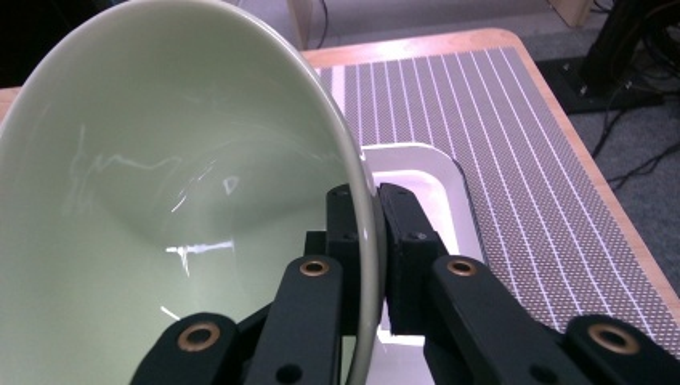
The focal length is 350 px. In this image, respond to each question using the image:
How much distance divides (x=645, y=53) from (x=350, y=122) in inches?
59.32

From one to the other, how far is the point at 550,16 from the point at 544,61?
356 millimetres

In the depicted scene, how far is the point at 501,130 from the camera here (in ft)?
0.810

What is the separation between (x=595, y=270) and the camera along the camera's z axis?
0.179m

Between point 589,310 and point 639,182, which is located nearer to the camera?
point 589,310

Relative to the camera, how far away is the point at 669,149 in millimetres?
1020

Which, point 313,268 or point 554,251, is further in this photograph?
point 554,251

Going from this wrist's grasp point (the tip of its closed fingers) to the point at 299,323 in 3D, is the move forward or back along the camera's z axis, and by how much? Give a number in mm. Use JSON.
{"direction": "back", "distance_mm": 56}

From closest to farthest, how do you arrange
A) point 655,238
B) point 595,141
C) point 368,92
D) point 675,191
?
point 368,92 → point 655,238 → point 675,191 → point 595,141

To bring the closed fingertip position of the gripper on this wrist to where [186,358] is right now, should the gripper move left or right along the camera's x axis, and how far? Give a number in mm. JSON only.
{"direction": "left", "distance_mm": 32}

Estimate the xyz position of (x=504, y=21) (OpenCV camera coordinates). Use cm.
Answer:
(71.7, -74.0, 150.2)

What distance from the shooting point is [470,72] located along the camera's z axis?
11.47 inches

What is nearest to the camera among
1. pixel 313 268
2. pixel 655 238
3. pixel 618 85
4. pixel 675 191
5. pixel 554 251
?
pixel 313 268

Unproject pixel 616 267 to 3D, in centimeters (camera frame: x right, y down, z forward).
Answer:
(14.3, 3.9, 17.8)

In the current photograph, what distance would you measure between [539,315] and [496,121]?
141mm

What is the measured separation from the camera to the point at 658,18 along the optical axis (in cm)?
103.4

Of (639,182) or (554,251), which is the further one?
(639,182)

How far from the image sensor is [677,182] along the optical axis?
954 mm

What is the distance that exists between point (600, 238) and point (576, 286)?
0.034 meters

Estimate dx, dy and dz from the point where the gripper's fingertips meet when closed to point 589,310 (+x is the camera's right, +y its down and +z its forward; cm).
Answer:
(11.2, 5.1, 5.5)

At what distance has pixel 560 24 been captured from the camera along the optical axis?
58.80 inches

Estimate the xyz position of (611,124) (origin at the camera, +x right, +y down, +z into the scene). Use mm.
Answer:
(875, -218, 1110)

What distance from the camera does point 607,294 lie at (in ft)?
0.560

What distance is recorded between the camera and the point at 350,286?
0.075 meters

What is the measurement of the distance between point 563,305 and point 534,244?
0.034 metres

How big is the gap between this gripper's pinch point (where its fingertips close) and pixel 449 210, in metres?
0.113

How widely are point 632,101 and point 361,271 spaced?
1458mm
